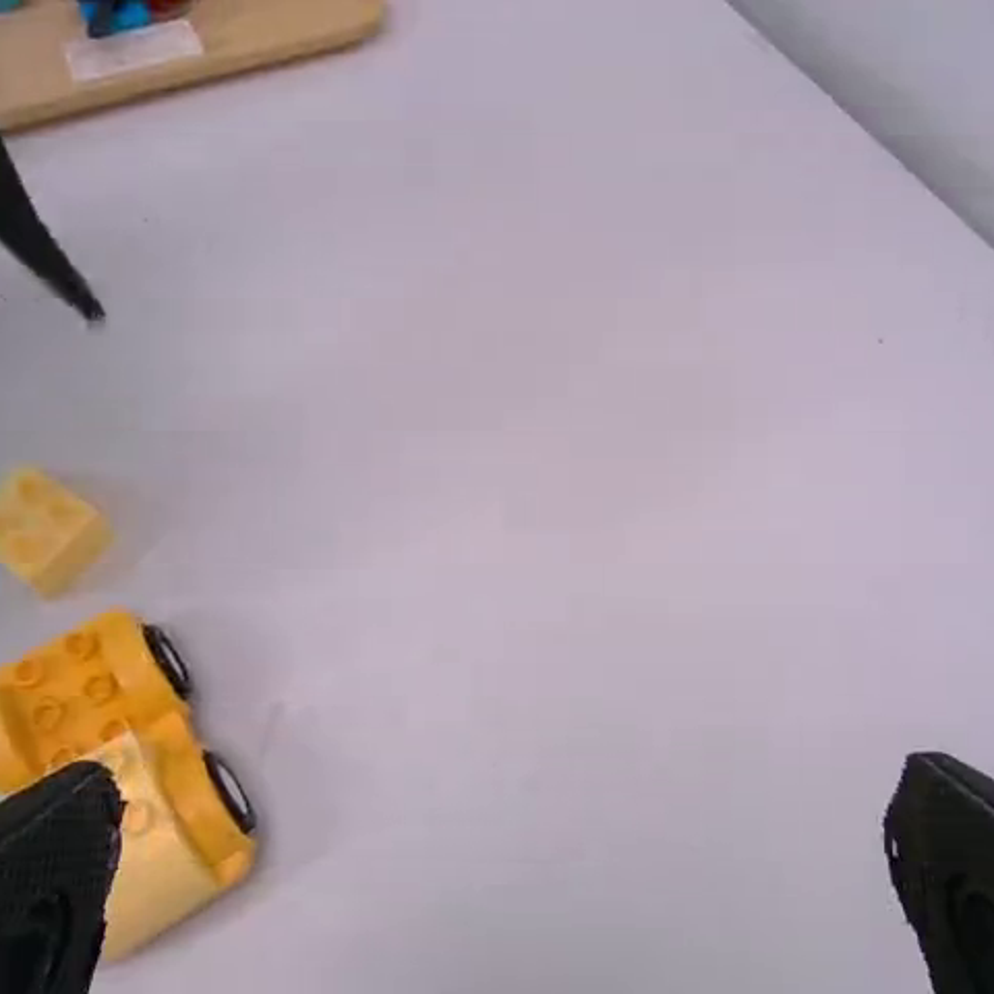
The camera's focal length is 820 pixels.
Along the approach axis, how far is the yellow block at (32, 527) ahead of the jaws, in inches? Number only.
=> 6.8
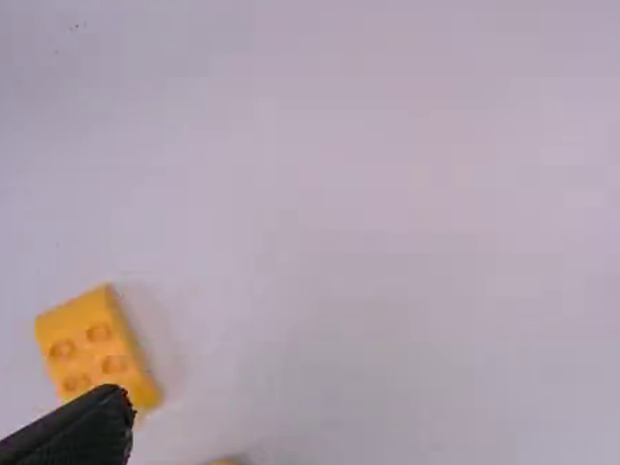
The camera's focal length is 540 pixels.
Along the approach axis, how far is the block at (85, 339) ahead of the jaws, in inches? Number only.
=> 4.6
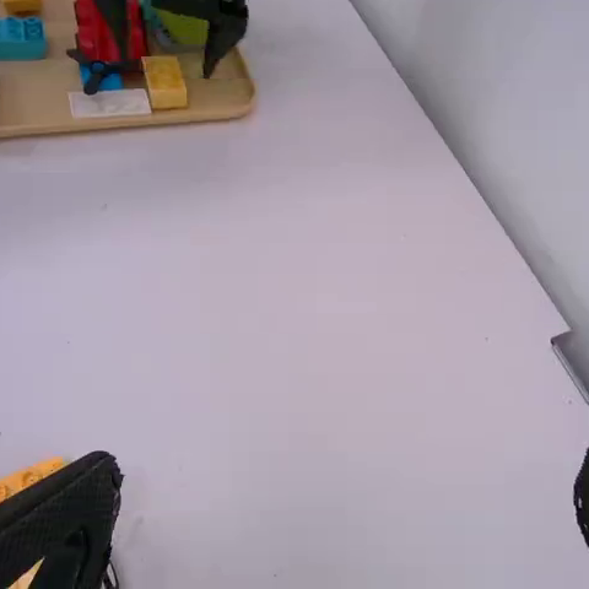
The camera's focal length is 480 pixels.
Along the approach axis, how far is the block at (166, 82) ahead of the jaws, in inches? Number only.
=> 16.0
